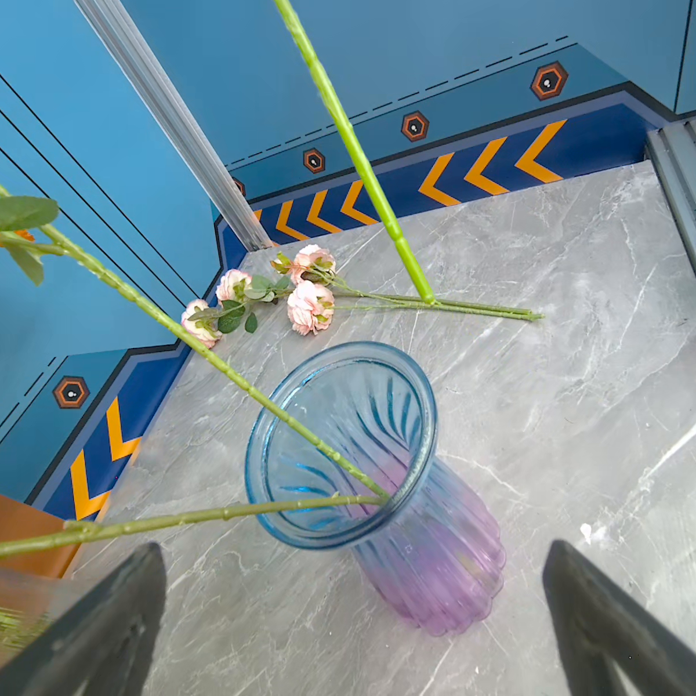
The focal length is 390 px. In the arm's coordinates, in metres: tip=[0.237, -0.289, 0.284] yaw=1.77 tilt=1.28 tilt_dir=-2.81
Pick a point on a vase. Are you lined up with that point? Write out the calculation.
Vase: pixel (348, 392)
Spot straight below the gripper: (508, 688)
Error right in the image ≈ -0.032 m
Error up in the image ≈ 0.108 m
Image right, in the arm's axes = (cos(yaw), sin(yaw)) = (cos(1.77), sin(1.77)) = (-0.198, 0.980)
Image up, in the arm's axes = (-sin(yaw), cos(yaw)) = (-0.980, -0.198)
Move = error right × image right + error up × image up = -0.032 × (-0.198, 0.980) + 0.108 × (-0.980, -0.198) = (-0.100, -0.053) m
Goal = tip + move = (0.237, -0.289) + (-0.100, -0.053) = (0.137, -0.342) m
Length of the move = √((-0.100)² + (-0.053)²) = 0.113 m
Lined up (within 0.02 m)? 0.113 ≥ 0.02, so no
